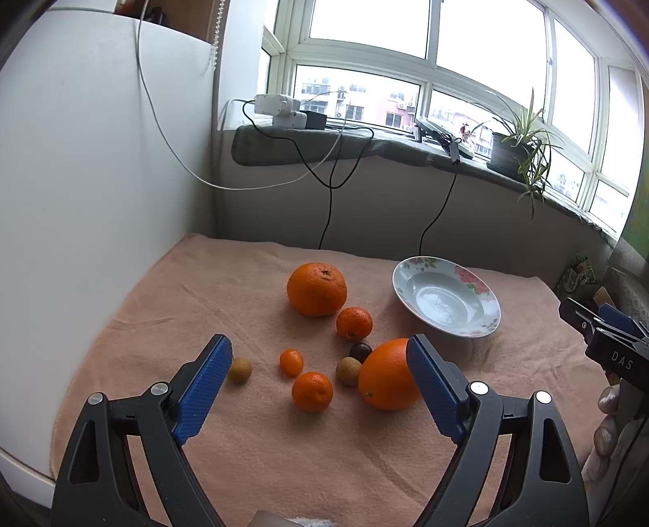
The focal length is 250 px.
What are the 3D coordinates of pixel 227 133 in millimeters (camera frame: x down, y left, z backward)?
(-279, 206, -455)

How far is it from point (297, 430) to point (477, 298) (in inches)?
12.75

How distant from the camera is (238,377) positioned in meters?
0.21

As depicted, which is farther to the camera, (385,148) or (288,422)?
(385,148)

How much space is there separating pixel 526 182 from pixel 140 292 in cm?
75.2

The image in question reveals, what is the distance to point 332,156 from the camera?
0.47 metres

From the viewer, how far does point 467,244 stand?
1.865 feet

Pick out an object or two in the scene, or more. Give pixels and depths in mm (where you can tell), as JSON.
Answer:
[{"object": "kumquat", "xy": [291, 361], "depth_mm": 232}, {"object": "white panel", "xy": [79, 201]}, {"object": "big orange", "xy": [317, 288], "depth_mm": 284}, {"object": "small mandarin", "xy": [311, 391], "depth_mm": 190}, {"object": "dark fruit", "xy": [360, 350], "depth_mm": 250}, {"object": "empty flowered plate", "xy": [483, 319], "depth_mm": 302}]

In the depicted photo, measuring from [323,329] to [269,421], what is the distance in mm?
130

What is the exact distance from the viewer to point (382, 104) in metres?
1.07

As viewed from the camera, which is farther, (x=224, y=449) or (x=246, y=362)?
(x=246, y=362)

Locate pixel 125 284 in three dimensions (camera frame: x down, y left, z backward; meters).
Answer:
(0.027, 0.269, -0.260)

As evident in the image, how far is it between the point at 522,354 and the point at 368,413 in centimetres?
26.2

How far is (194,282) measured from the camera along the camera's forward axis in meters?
0.33

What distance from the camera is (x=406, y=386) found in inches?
7.11

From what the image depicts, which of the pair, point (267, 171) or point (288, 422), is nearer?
point (288, 422)

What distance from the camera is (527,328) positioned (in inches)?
12.30

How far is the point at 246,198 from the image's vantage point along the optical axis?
0.53 metres
